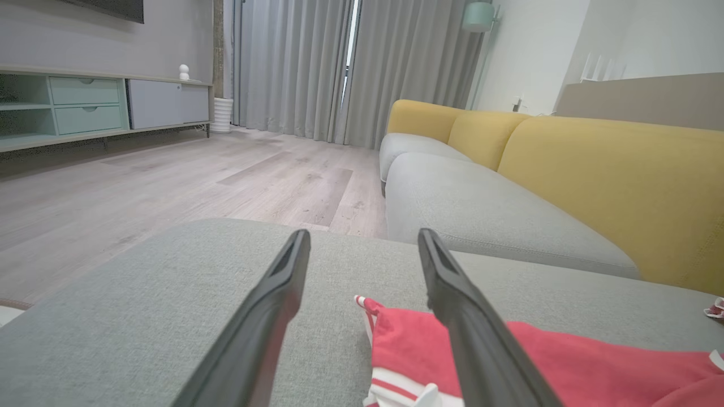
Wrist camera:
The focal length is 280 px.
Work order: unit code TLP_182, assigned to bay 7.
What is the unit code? The unit code is TLP_182.
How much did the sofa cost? I can't tell the sofa's price from the photo.
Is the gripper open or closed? The gripper is open.
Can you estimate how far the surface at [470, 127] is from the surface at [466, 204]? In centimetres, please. 166.3 cm.
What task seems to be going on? Picking up or folding clothing
